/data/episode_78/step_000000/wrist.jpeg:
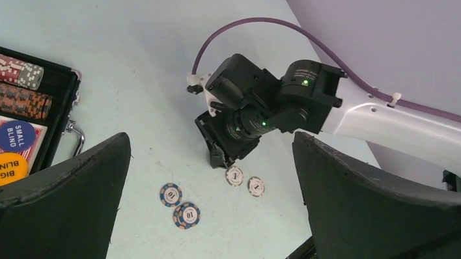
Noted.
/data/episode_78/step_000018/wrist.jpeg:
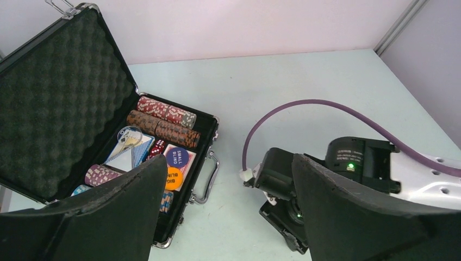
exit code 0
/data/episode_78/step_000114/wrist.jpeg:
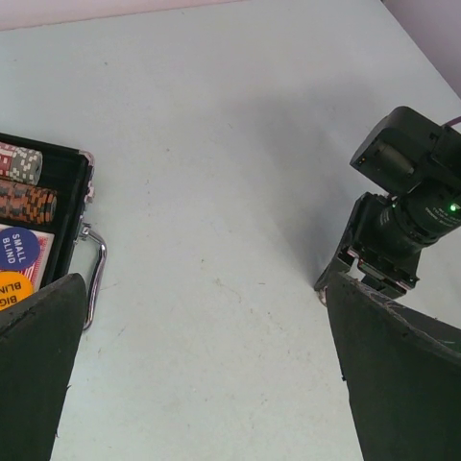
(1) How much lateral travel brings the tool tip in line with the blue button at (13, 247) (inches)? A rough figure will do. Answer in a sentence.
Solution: To line the gripper up with the blue button at (13, 247), it needs to move 8 inches left.
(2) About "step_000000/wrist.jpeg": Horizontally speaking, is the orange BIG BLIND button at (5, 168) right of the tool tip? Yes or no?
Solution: No
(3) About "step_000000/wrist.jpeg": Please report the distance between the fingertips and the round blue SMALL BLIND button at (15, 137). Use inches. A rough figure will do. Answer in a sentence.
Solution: From the fingertips, the distance to the round blue SMALL BLIND button at (15, 137) comes to 15 inches.
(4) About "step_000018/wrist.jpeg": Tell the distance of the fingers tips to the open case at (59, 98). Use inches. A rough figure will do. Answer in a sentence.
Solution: The Euclidean distance from the gripper fingertips to the open case at (59, 98) is 15 inches.
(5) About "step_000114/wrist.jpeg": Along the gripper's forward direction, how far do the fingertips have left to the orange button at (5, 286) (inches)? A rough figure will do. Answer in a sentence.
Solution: Ignoring sideways offset, the orange button at (5, 286) is ahead of the fingertips along the gripper's axis by 5 inches.
